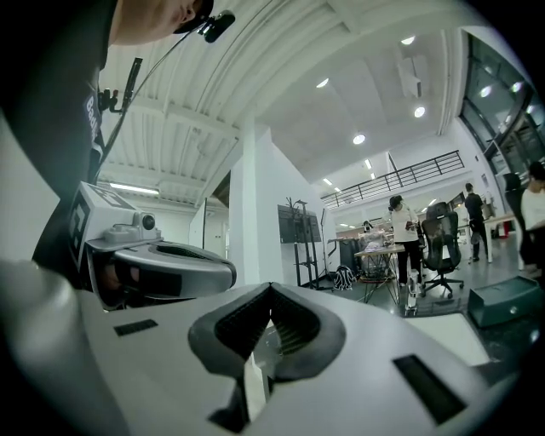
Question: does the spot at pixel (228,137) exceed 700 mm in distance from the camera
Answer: yes

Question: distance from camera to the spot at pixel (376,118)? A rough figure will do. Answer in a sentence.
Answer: From the lens, the spot at pixel (376,118) is about 351 cm away.

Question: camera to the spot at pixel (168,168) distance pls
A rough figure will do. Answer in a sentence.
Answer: The distance from the camera to the spot at pixel (168,168) is 203 cm.

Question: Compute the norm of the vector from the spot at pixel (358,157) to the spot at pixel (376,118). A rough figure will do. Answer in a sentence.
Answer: The distance of the spot at pixel (358,157) from the spot at pixel (376,118) is about 205 cm.

